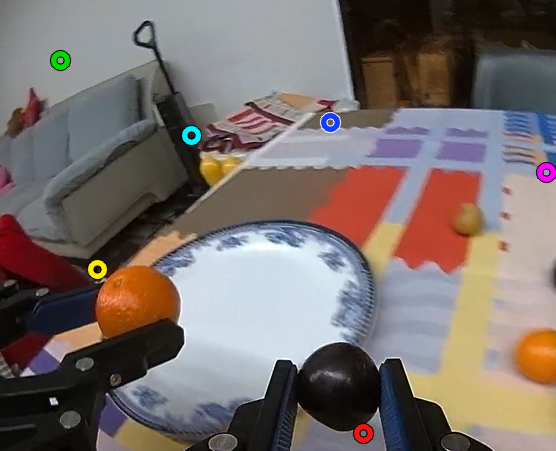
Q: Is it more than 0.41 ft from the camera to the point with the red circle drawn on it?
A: yes
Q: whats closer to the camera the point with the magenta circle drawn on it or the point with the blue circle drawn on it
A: the point with the magenta circle drawn on it
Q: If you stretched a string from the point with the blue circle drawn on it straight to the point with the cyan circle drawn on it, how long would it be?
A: 4.8 ft
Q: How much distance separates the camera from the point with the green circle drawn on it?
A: 7.8 ft
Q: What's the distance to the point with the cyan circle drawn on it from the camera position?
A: 6.4 ft
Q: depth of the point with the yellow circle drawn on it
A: 6.3 ft
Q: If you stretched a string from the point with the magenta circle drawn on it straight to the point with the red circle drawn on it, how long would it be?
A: 1.2 ft
